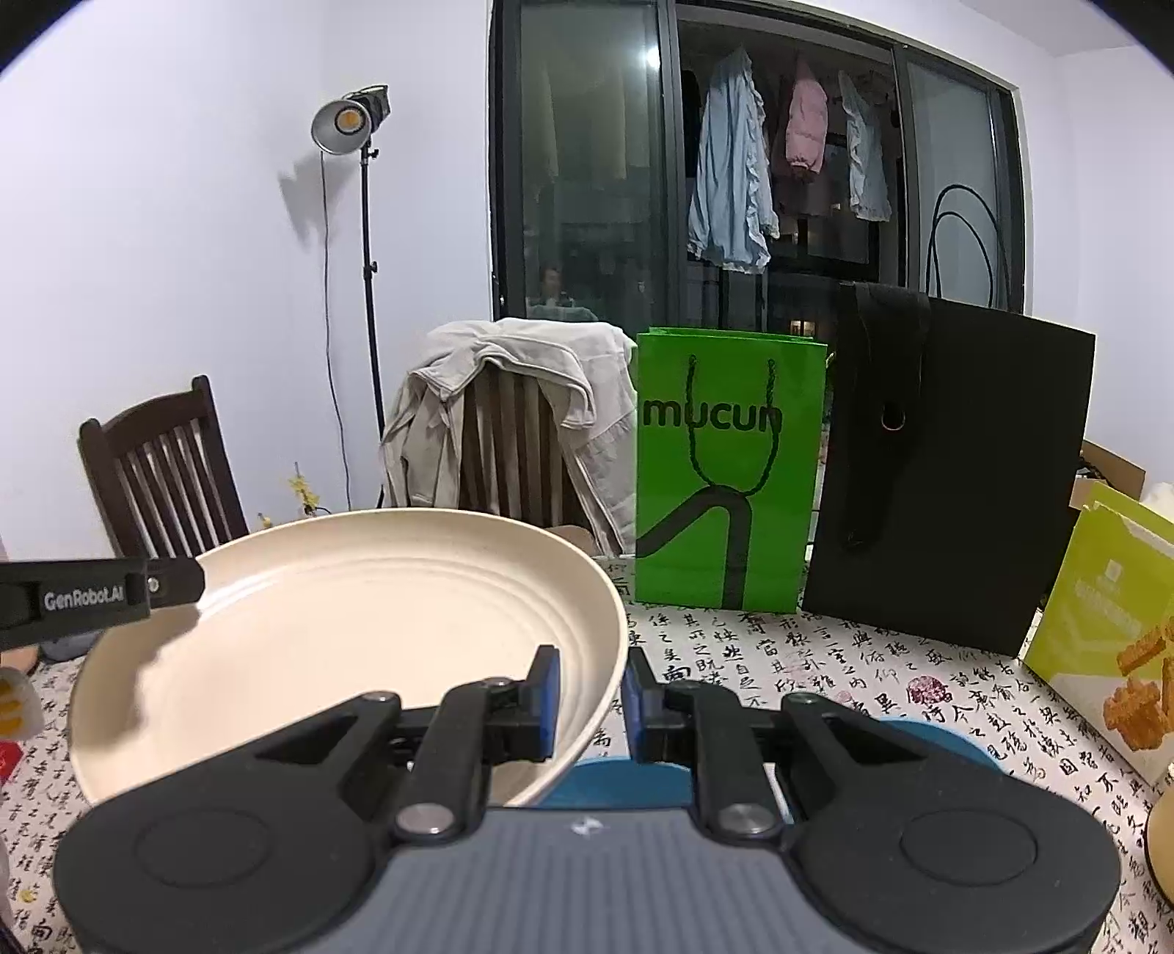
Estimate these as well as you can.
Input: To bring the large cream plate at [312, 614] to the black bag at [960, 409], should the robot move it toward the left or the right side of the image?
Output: right
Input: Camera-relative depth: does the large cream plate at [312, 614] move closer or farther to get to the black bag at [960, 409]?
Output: farther
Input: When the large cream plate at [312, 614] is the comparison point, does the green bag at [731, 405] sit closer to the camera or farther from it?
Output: farther
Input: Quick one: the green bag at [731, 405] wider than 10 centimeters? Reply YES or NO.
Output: YES
